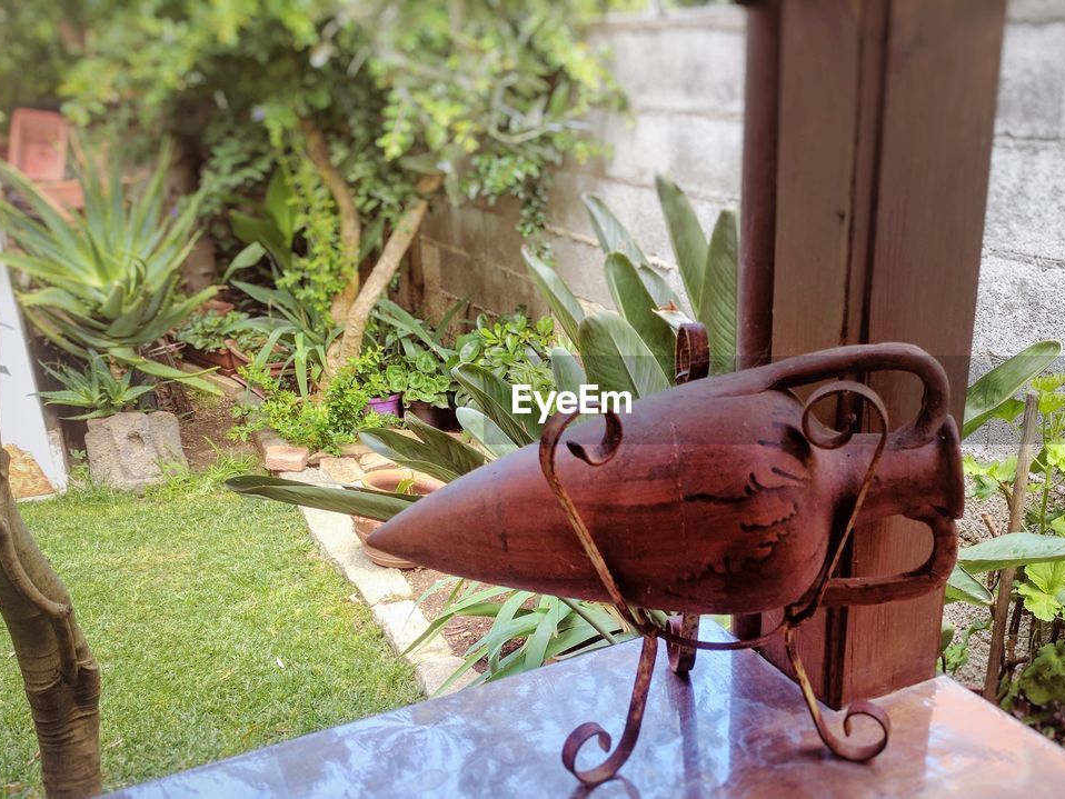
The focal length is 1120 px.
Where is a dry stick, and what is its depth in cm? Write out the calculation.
Pixel: (1012, 525)
Edge pixels: (989, 698), (1035, 391)
Apparent size = sqrt((1035 - 989)**2 + (698 - 391)**2) = 310 px
Actual size ~ 60.7 cm
Distance = focal length * actual size / apparent size = 1120 * 60.7 / 310 = 219.3 cm
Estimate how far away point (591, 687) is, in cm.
178.1
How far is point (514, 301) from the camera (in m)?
1.840
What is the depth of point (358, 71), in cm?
145.6
